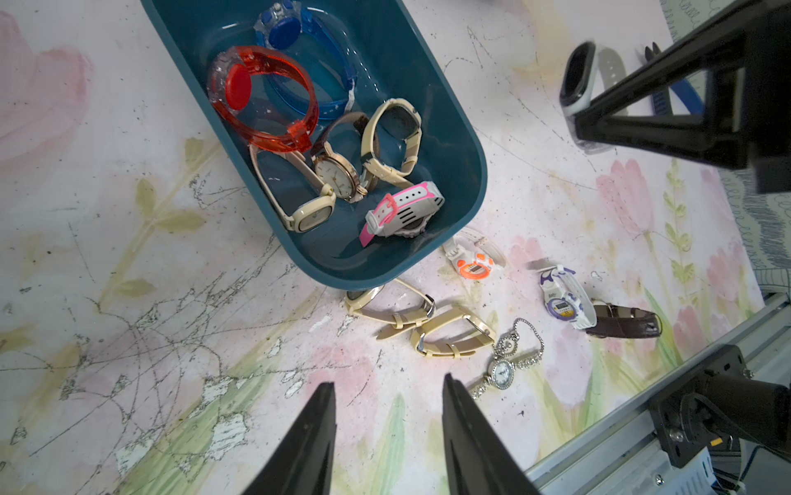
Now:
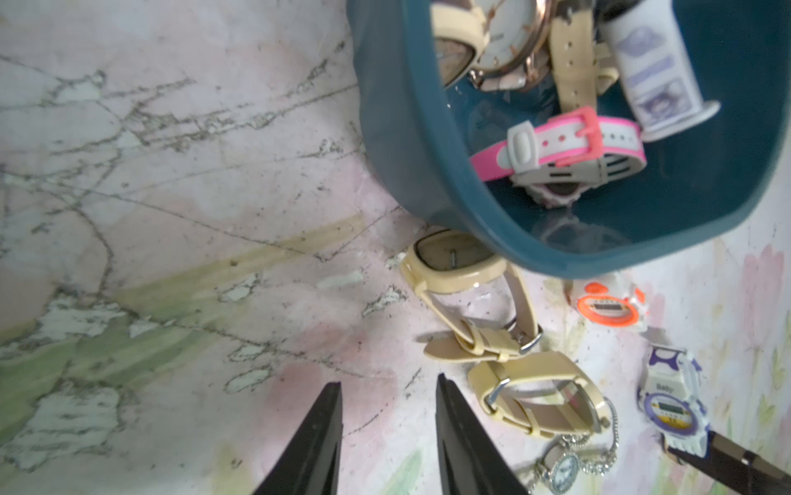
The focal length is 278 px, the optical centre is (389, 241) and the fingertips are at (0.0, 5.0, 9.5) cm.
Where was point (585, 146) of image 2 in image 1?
[392, 210]
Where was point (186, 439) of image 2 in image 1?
[276, 426]
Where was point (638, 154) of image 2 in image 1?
[428, 195]
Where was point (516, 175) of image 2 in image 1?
[379, 234]
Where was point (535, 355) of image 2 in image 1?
[440, 314]
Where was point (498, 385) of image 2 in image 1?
[420, 339]
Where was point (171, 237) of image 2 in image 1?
[238, 339]
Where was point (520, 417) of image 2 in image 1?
[446, 350]
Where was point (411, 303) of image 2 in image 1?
[361, 318]
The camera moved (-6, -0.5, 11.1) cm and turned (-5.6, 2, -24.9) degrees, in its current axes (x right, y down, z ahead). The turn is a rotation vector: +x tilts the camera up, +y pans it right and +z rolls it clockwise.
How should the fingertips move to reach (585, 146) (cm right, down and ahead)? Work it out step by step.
Same point in image 1: (392, 210)
Lens distortion: small
Corrected for the turn = (392, 210) rotated by (5.6, -2, 24.9) degrees = (401, 185)
Parallax in x = 401 - 585 = -184 px
Pixels from centre = 401 - 389 = 12 px
Depth = (focal length * move right - pixels from centre * move ahead) / parallax = (278 * (-6) - 12 * 11.1) / (-184) = (-1668 - 133.2) / (-184) = -1801.2 / (-184) = 9.8 cm
Right of the camera: about 6.9 cm
Down from the camera: about -3.1 cm
From the fingertips = (right, down, depth) - fingertips = (6.9, -3.1, 9.8) - (0.0, 5.0, 9.5) = (6.9, -8.1, 0.3) cm
If I closed now, would that point be between the fingertips? no
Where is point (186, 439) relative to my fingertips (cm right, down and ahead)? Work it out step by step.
Same point in image 1: (276, 426)
Lens distortion: small, but non-square pixels can throw off triangulation
Depth: about 9.4 cm
Right of the camera: about -6.9 cm
Down from the camera: about 6.3 cm
From the fingertips = (right, down, depth) - fingertips = (-6.9, 6.3, 9.4) - (0.0, 5.0, 9.5) = (-6.9, 1.3, -0.1) cm
If I closed now, would that point be between the fingertips? no
